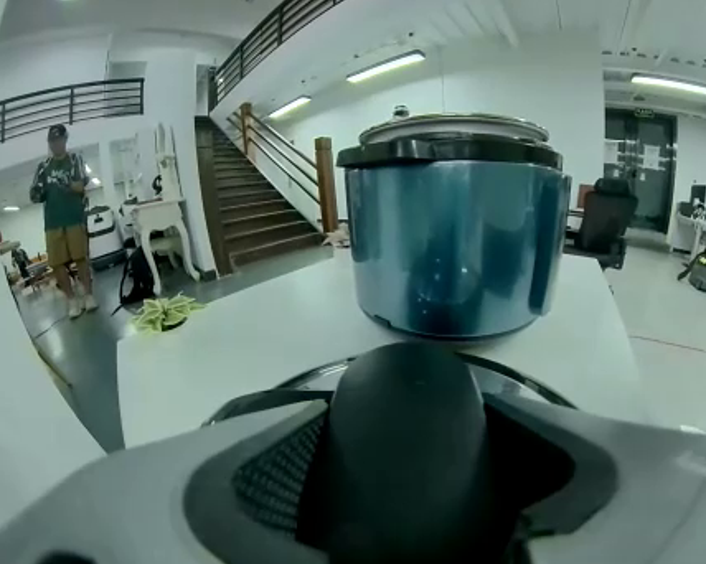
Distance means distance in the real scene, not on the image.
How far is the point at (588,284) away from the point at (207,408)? I'd say 57.2 cm.
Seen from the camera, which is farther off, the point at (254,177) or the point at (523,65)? The point at (254,177), it's more distant.
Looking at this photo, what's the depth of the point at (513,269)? I'd say 17.2 cm.
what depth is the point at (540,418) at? Roughly 6.5 cm from the viewpoint.
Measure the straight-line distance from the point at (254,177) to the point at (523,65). I'd say 389.8 cm.
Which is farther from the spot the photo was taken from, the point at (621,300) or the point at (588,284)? The point at (621,300) is the farther one.
